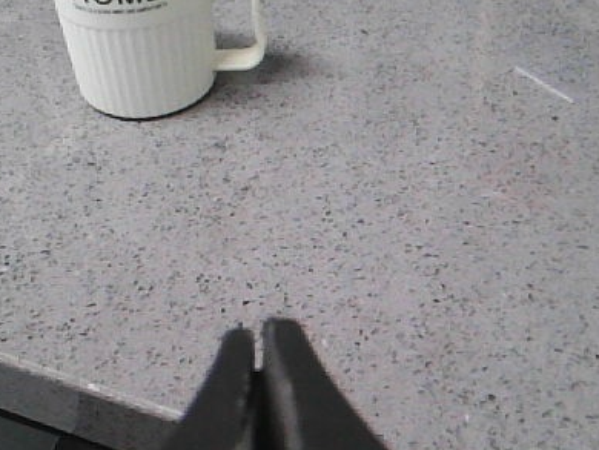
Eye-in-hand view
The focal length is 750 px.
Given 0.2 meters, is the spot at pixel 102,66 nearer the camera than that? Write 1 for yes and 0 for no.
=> 0
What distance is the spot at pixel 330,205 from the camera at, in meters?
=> about 0.340 meters
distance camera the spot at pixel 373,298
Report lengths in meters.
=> about 0.301 meters
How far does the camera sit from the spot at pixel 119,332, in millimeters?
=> about 289 millimeters
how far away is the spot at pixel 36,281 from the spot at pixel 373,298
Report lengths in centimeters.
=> about 13.7 centimeters
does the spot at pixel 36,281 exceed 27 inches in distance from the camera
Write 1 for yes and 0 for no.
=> 0
